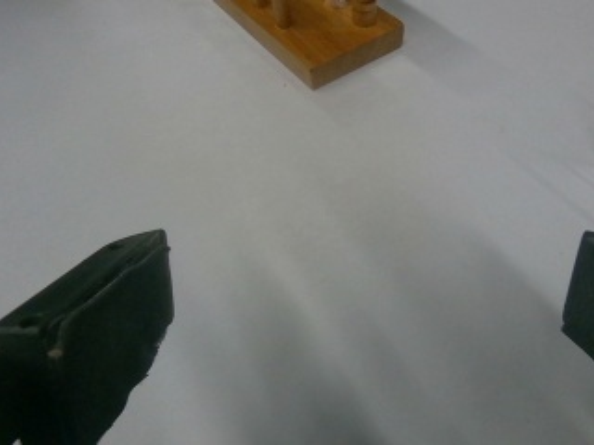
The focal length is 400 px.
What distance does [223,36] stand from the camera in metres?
0.27

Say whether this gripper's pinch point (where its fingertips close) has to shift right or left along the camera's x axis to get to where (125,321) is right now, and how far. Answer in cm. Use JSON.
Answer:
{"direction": "left", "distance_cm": 4.7}

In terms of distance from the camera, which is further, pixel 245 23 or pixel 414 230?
pixel 245 23

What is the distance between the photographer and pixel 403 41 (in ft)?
0.81

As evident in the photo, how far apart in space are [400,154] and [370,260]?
61 mm

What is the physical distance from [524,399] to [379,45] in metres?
0.19

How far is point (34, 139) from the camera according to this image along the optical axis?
230 mm

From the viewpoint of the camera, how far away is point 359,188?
187mm

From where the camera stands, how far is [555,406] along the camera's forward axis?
12.8cm

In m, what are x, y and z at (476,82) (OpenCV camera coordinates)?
(0.101, -0.079, 0.219)

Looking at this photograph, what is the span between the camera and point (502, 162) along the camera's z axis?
0.611ft

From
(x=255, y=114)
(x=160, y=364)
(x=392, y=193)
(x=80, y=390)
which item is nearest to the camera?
(x=80, y=390)

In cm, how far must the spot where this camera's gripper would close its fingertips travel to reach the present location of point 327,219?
6.8

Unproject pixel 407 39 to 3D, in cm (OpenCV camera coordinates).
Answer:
(6.9, -11.4, 24.6)

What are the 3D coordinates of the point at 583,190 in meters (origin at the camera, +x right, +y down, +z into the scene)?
(0.130, -0.015, 0.172)

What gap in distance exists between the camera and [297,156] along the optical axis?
7.96 inches

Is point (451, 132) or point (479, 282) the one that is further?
point (451, 132)

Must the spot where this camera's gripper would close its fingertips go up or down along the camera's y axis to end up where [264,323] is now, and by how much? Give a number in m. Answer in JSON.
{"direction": "down", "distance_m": 0.032}

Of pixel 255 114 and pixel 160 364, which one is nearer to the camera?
pixel 160 364

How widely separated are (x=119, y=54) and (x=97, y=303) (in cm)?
24.9

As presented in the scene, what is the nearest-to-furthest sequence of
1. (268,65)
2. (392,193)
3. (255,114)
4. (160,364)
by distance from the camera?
(160,364) < (392,193) < (255,114) < (268,65)

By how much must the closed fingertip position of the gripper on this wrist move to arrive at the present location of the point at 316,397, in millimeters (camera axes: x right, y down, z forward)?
(-10, 54, 28)

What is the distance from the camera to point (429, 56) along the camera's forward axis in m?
0.23

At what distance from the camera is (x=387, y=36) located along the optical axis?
230 millimetres

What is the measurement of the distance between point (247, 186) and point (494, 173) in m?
0.12

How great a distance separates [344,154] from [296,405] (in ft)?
0.38
